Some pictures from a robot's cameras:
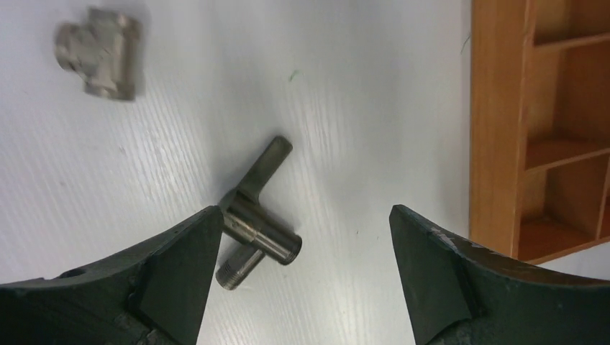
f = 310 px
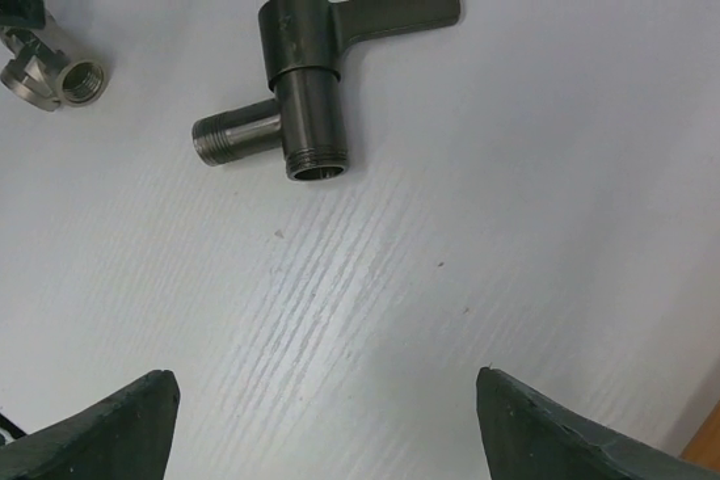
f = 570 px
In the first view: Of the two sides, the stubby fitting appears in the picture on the left.
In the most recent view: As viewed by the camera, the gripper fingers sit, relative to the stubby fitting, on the right.
